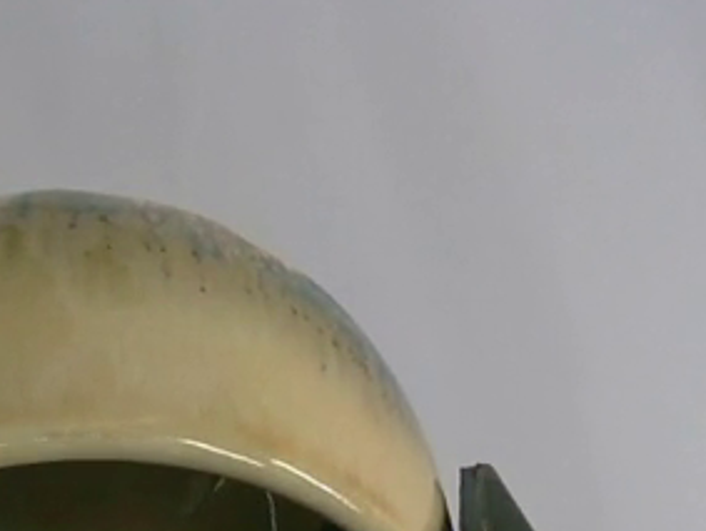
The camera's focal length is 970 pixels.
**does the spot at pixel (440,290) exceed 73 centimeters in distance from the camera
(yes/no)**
No

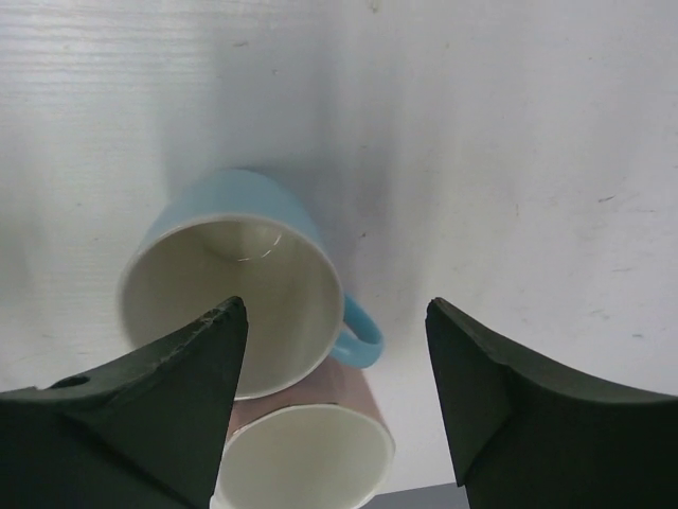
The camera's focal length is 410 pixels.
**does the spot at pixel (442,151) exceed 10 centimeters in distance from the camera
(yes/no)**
Yes

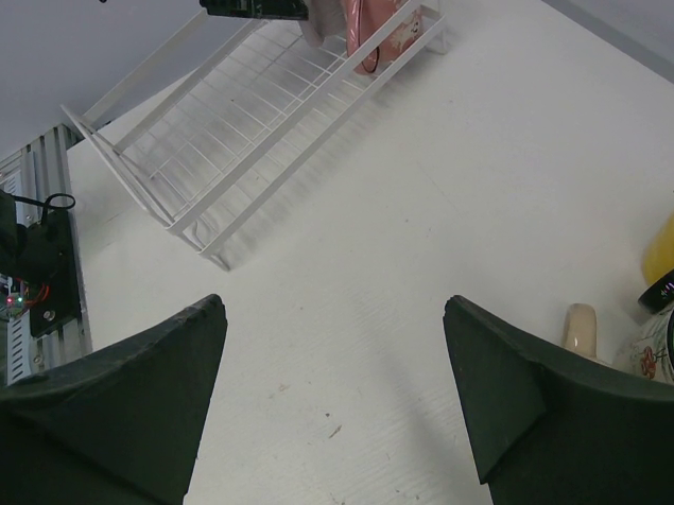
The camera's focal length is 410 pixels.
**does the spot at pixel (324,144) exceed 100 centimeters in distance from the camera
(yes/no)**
No

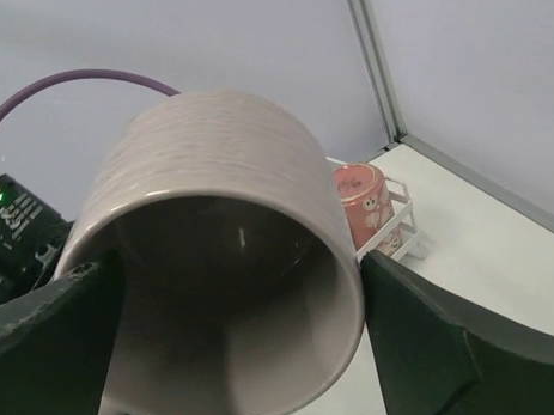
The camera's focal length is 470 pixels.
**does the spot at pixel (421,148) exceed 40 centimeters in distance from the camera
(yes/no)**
Yes

